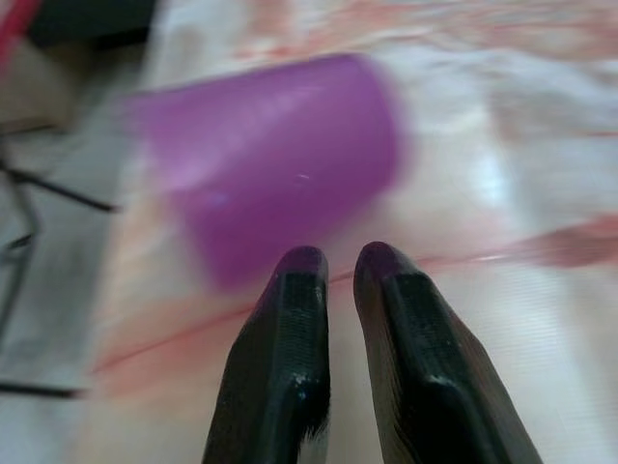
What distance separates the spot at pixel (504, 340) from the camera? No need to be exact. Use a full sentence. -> Measured from the camera, the spot at pixel (504, 340) is 13 cm away.
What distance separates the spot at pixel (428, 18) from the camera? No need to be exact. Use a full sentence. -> Measured from the camera, the spot at pixel (428, 18) is 23 cm away.
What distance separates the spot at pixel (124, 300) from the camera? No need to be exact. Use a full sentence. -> Measured from the camera, the spot at pixel (124, 300) is 17 cm away.
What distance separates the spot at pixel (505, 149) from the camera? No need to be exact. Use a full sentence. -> Measured from the camera, the spot at pixel (505, 149) is 17 cm away.
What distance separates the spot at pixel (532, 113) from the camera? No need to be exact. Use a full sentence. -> Measured from the camera, the spot at pixel (532, 113) is 18 cm away.
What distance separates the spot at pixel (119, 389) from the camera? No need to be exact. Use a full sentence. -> Measured from the camera, the spot at pixel (119, 389) is 15 cm away.
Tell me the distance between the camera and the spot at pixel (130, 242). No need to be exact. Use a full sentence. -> In this image, the depth of the spot at pixel (130, 242) is roughly 18 cm.
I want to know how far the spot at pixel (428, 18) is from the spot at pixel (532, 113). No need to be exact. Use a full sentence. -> Taking depth into account, the spot at pixel (428, 18) and the spot at pixel (532, 113) are 10 cm apart.
